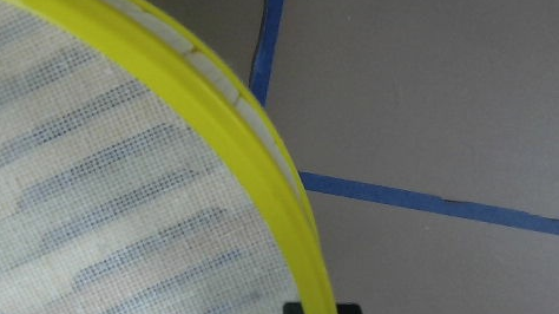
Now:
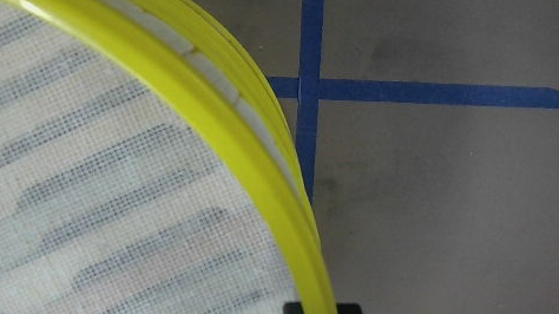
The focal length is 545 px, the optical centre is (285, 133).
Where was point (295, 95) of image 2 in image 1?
out of view
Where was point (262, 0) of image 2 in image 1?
out of view
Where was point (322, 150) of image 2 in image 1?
out of view
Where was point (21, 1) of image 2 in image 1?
moved
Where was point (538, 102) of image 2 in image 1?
hidden
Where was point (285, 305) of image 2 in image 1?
moved
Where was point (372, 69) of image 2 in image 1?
out of view
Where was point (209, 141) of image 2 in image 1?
moved
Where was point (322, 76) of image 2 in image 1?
out of view
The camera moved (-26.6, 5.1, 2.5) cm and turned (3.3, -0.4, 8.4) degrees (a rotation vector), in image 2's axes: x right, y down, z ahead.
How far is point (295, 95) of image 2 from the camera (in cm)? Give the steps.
Same point in image 1: out of view, so can't triangulate
Depth ≈ 25.8 cm
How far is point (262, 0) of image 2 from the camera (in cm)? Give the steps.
Same point in image 1: out of view, so can't triangulate
Depth ≈ 24.9 cm
